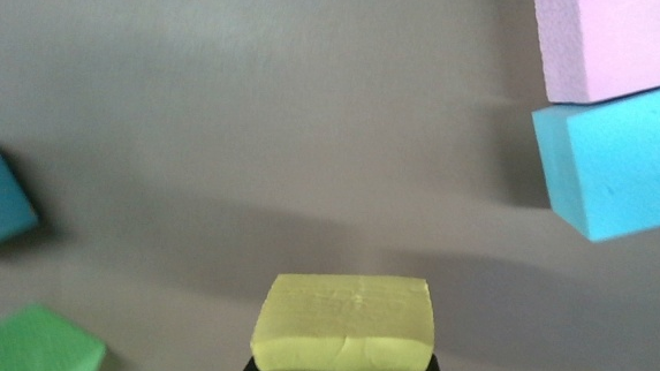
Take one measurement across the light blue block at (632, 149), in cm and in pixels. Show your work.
True span ≈ 5.9 cm
Edges: (623, 98), (647, 228)
Apparent span = √((647 - 623)² + (228 - 98)²) = 132 px
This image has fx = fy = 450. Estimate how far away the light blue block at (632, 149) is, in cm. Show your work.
Depth = focal length × true span / apparent span = 450 × 5.9 / 132 = 20.1 cm
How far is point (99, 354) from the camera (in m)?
0.319
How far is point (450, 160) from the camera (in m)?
0.261
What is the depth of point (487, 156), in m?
0.258
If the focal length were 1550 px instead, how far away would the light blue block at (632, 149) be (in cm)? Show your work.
Depth = focal length × true span / apparent span = 1550 × 5.9 / 132 = 69.3 cm
